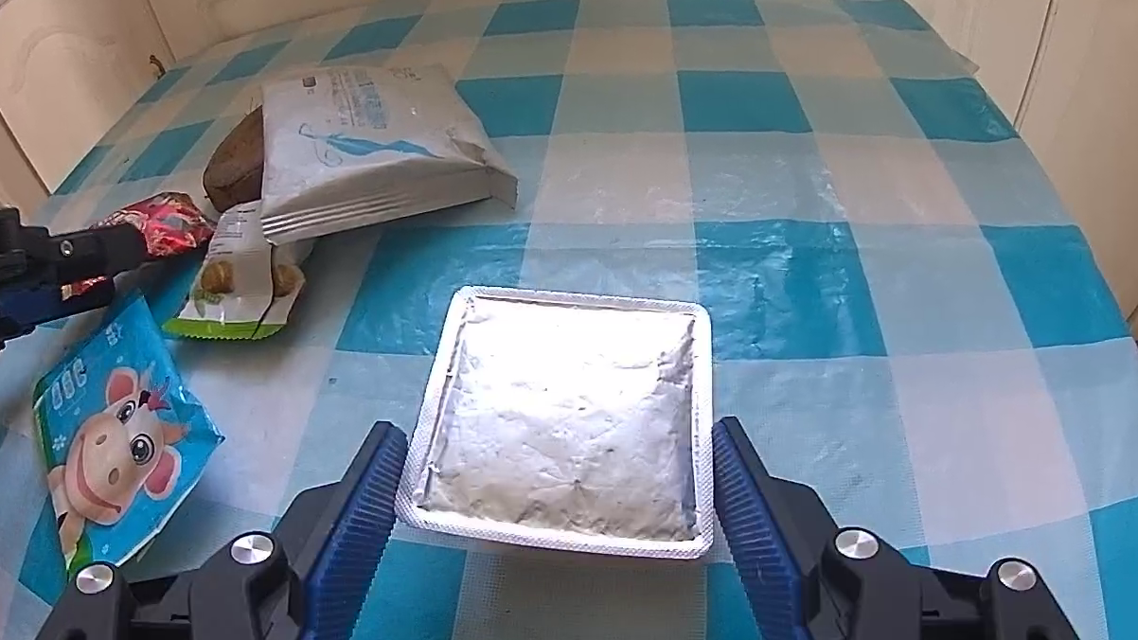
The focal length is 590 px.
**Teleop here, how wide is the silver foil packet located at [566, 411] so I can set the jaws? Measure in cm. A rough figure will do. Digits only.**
6

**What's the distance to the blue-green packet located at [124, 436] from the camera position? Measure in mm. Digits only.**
141

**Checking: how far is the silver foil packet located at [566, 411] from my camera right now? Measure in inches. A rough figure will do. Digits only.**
5

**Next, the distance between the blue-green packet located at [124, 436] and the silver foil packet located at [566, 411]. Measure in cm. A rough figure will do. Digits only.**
14

